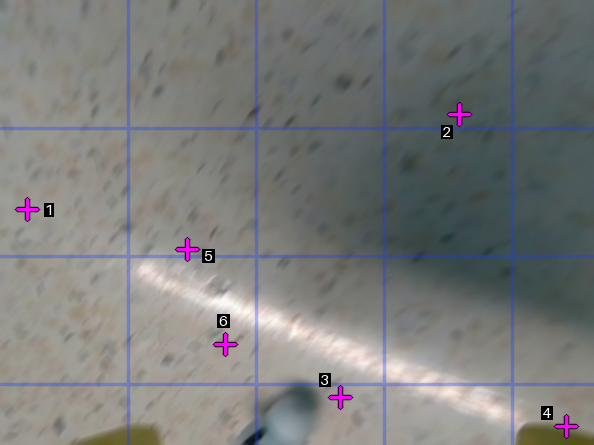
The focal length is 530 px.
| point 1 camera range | 15 centimetres |
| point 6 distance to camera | 14 centimetres |
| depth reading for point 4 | 12 centimetres |
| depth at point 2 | 12 centimetres |
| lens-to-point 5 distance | 14 centimetres |
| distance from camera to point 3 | 14 centimetres |
